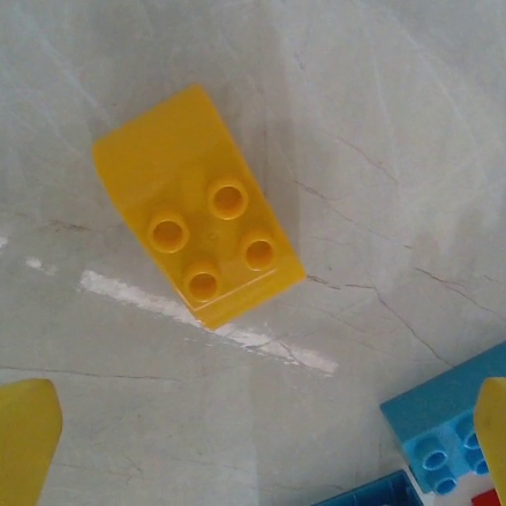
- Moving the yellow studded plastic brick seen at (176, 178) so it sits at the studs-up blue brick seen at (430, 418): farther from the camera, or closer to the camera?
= farther
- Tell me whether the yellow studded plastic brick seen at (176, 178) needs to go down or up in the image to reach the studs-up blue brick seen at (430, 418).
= down
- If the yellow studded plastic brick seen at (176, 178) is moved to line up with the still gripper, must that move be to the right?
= Yes.
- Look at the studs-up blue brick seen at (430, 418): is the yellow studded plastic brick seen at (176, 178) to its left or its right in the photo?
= left
